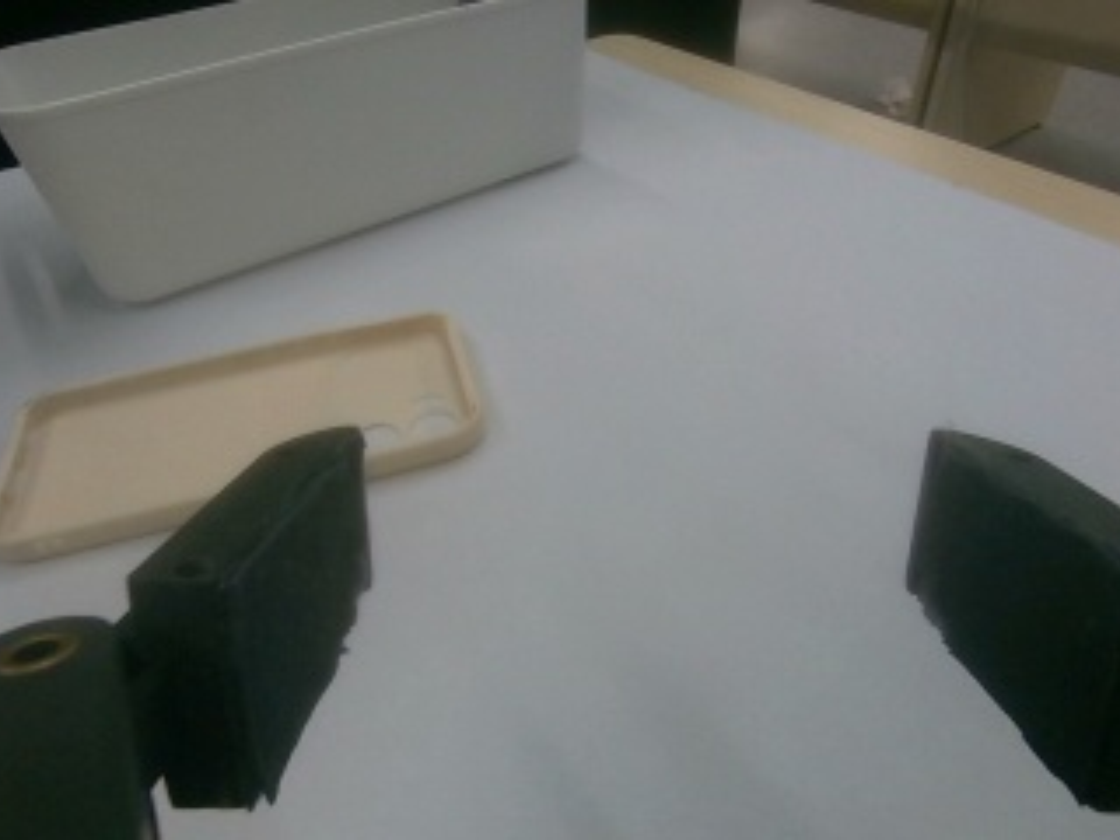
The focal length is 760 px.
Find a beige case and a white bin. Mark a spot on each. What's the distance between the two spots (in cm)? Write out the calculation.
Beige case: pixel (134, 446), depth ≈ 28.2 cm
White bin: pixel (236, 131), depth ≈ 32.5 cm
Difference across the image ≈ 13.5 cm
Depth difference = 32.5 - 28.2 = 4.3 cm
Straight-line distance = sqrt(difference across the image^2 + depth difference^2) = sqrt(13.5^2 + 4.3^2) = 14.2 cm
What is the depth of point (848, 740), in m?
0.19
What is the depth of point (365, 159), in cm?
36.4
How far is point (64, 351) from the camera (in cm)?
32.7
